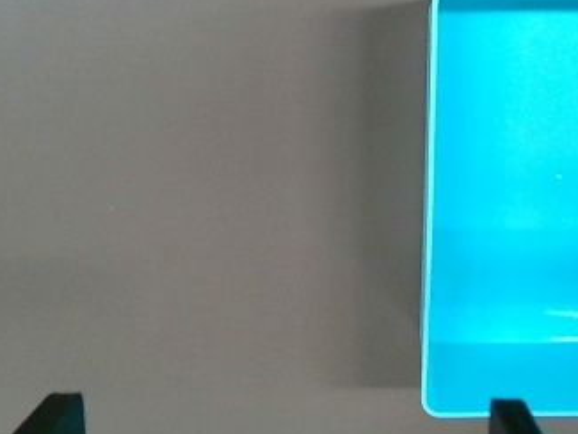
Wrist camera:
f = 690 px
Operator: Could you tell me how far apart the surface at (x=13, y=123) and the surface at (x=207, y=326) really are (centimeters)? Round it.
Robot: I'd say 24 centimeters.
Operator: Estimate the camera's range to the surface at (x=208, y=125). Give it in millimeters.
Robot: 574 millimeters from the camera.
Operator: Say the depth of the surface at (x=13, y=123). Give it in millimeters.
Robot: I'd estimate 588 millimeters.
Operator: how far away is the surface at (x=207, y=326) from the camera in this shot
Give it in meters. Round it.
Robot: It's 0.62 meters away.
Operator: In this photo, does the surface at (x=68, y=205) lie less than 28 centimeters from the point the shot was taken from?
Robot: No
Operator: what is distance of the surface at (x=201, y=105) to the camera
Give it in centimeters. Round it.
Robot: Looks like 57 centimeters.
